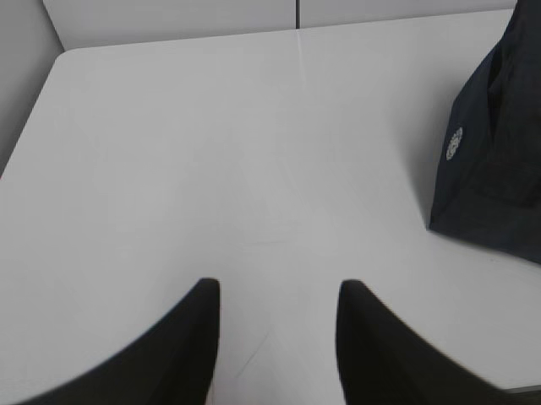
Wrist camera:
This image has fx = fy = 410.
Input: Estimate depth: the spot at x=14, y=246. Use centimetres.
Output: Its depth is about 42.1 centimetres.
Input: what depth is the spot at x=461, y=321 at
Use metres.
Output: Maybe 0.344 metres.
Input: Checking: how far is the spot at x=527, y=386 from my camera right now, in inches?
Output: About 12.2 inches.
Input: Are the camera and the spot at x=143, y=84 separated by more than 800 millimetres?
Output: Nope.
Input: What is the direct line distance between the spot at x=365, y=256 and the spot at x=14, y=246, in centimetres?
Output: Estimated: 34.7 centimetres.
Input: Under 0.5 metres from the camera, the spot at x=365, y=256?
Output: Yep.
